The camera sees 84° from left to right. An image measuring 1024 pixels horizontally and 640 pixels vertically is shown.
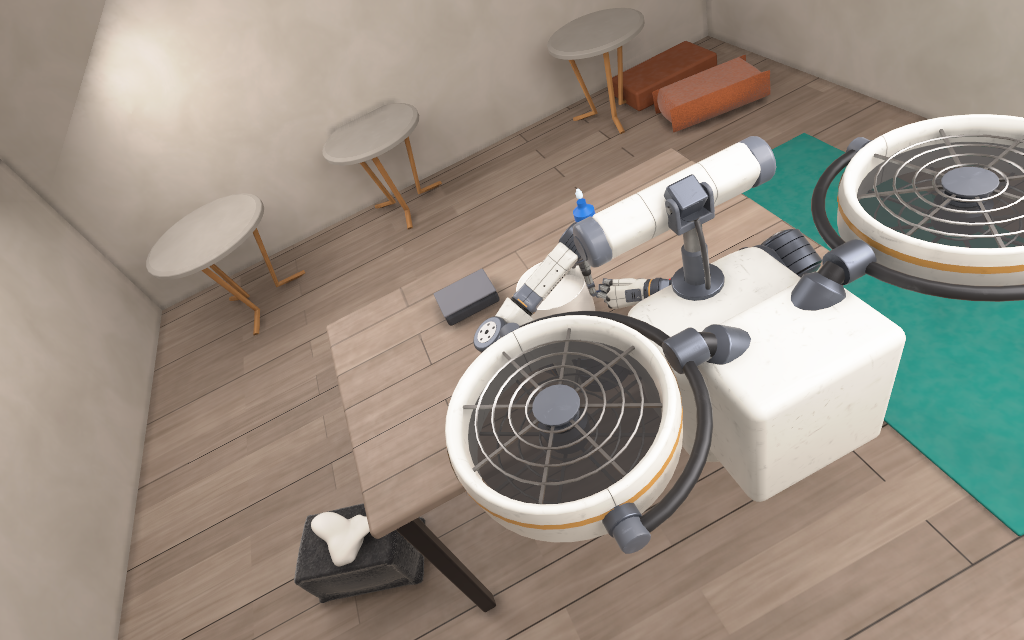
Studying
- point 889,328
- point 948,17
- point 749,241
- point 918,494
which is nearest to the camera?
point 889,328

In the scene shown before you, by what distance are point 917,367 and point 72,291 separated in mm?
4031

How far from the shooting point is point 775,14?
139.33 inches

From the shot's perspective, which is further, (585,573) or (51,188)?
(51,188)

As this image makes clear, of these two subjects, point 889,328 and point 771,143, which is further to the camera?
point 771,143

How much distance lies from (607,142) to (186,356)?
2.952 metres

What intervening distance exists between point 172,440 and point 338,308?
1.100 m

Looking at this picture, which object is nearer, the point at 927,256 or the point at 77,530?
the point at 927,256

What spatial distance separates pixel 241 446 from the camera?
2839mm

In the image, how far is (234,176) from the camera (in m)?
3.624

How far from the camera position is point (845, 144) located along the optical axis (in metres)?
2.985

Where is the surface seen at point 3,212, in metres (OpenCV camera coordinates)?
(-2.607, -0.551, 2.936)

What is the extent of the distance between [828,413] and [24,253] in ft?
12.046

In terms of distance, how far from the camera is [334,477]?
253.1cm

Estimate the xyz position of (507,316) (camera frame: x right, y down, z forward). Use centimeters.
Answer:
(-0.9, -0.7, 114.5)

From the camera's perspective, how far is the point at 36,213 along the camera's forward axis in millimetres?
3188

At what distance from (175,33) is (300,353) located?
1.843 metres

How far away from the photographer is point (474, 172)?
3947 mm

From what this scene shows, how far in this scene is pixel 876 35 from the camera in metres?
2.967

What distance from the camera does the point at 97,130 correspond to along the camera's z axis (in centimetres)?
321.2

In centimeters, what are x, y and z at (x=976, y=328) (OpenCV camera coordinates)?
(168.7, 3.1, 208.0)

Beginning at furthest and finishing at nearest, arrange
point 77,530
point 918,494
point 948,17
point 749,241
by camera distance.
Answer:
point 948,17, point 77,530, point 918,494, point 749,241

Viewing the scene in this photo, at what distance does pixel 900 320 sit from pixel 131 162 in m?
4.015
